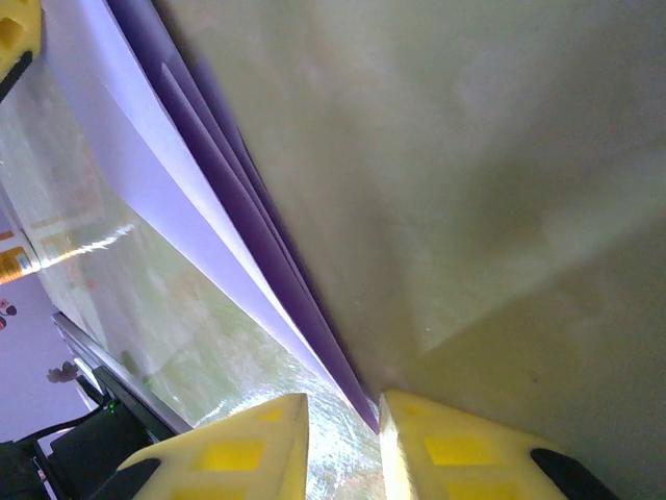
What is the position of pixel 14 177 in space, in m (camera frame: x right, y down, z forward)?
(-0.261, -0.059, 0.325)

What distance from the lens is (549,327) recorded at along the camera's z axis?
0.058m

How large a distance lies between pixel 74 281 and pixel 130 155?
24.6 cm

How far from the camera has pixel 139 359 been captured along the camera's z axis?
0.273 meters

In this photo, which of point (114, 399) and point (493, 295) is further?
point (114, 399)

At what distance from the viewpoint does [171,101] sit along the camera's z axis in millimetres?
101

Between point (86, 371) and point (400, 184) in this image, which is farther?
point (86, 371)

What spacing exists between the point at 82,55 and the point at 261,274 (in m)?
0.096

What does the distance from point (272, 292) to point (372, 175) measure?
0.049 m

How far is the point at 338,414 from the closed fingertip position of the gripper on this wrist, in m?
0.022

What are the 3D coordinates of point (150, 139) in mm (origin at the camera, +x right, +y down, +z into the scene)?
(-55, -33, 120)

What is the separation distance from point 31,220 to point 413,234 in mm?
398

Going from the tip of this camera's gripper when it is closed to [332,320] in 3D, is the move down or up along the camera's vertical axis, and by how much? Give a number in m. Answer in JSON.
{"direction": "up", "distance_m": 0.020}

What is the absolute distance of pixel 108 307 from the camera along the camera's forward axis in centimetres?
27.4

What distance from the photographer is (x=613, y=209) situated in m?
0.047

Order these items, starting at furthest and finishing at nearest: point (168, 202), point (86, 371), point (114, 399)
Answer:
point (86, 371), point (114, 399), point (168, 202)

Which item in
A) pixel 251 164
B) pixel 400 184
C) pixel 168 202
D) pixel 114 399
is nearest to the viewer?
pixel 400 184

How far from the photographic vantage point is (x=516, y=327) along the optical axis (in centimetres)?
6.2

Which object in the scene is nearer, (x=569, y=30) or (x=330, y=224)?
(x=569, y=30)

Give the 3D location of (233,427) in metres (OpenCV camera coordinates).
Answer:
(-0.019, 0.032, 0.074)

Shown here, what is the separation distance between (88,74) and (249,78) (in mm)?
86

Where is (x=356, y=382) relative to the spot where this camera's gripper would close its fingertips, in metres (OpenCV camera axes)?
(0.003, -0.005, 0.004)

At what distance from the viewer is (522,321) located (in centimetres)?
6.1

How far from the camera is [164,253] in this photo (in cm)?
15.5

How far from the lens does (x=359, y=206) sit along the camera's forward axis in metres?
0.074

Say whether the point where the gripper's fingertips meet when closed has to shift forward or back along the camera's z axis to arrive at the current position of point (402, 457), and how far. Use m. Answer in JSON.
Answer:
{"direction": "back", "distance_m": 0.029}

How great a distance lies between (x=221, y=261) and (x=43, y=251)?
0.359m
